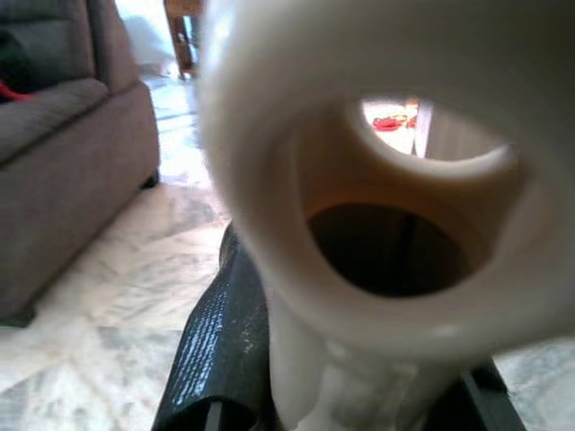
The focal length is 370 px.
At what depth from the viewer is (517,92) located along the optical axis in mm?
46

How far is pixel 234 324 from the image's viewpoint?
0.058 metres

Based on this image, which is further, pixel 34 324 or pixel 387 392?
pixel 34 324

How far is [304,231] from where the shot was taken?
0.174 feet

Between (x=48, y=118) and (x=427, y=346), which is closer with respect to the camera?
(x=427, y=346)

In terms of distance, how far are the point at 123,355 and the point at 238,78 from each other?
105.1 cm

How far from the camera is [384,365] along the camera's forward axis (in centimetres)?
4.7

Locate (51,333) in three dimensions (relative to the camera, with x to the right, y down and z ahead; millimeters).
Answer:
(-652, 326, 997)

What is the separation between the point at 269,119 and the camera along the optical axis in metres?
0.049

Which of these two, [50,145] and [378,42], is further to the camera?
[50,145]

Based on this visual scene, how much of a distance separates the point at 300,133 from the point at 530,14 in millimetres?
32

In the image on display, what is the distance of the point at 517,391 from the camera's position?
2.649ft

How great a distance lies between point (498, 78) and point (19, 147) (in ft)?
3.544

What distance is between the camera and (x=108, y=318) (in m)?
1.027

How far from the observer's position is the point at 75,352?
94.6 centimetres

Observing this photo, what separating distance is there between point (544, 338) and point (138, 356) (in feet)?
3.393

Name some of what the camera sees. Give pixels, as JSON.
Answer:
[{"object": "grey sofa", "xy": [64, 162]}]

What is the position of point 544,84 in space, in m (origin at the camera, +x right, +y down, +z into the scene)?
(0.032, -0.016, 0.045)
